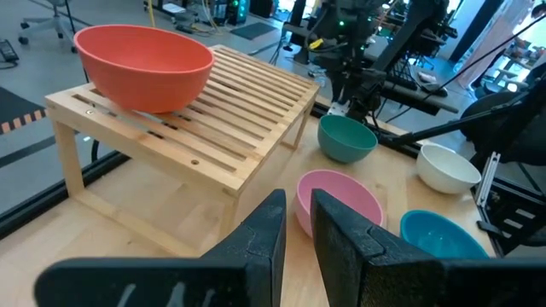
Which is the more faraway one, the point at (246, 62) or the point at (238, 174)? The point at (246, 62)
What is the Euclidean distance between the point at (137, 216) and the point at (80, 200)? 8.6 centimeters
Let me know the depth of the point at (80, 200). 40.6 centimeters
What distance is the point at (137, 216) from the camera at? 41.4 centimeters
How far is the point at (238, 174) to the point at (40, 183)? 161.2 centimeters
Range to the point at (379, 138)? 81.2 centimeters
